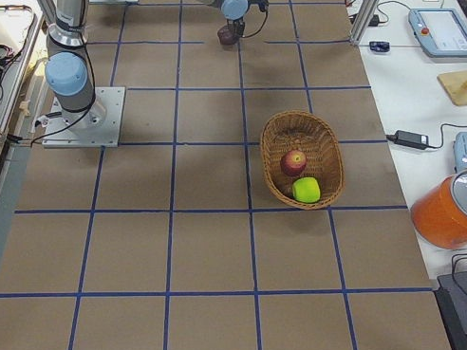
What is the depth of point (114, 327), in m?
0.91
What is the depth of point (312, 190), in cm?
99.4
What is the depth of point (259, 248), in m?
1.01
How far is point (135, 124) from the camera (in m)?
1.23
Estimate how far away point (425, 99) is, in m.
1.37
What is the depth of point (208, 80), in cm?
132.3
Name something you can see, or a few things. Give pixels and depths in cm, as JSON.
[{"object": "orange bucket with lid", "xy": [464, 207], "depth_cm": 92.1}, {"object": "wooden stand", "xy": [464, 87], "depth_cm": 137.0}, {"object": "black power brick", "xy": [401, 137], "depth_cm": 126.1}, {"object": "small blue device", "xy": [374, 46], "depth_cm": 149.4}]
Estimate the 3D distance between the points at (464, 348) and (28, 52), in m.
2.63
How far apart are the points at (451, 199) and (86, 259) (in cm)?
101.4
